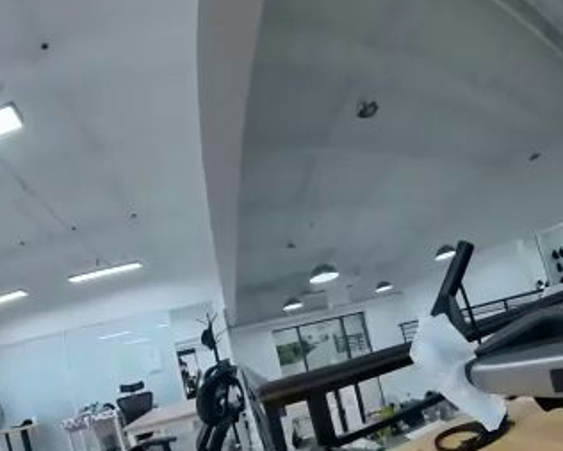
**Which is closest to the camera between the point at (232, 147) and the point at (526, 346)?**
point at (526, 346)

**Which is closest to the camera between the packet located at (439, 357) and the point at (357, 296)?**
packet located at (439, 357)

**Which is closest to the camera between the point at (148, 95) and the point at (168, 164)?**
point at (148, 95)

**Which is closest to the camera between the point at (148, 93) and the point at (401, 303)?**
point at (148, 93)

**What's the distance between the packet located at (439, 357) and the point at (148, 95) (cm)? Roughly is fine. Number only.**
348

